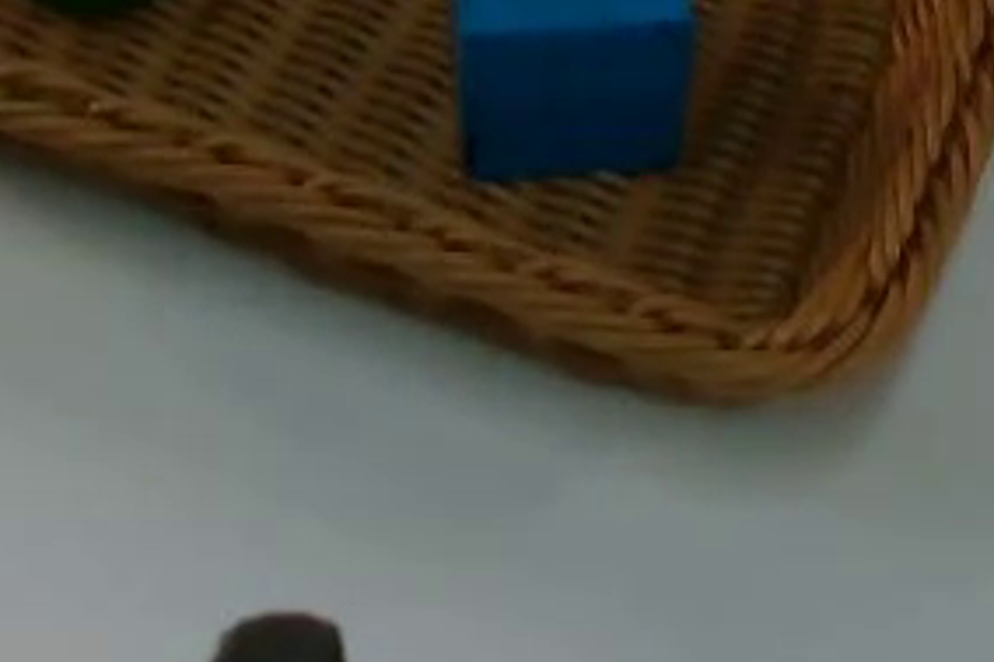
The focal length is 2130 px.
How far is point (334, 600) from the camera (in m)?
0.44
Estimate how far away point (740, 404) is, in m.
0.47
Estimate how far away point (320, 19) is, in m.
0.53
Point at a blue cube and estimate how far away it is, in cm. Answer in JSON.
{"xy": [572, 1], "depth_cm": 45.8}
